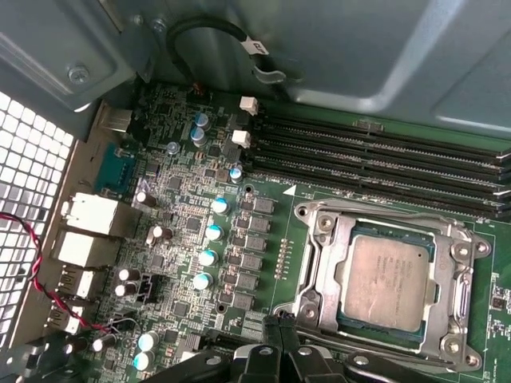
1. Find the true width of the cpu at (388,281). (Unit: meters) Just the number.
0.039
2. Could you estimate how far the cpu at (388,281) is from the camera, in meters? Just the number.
0.157
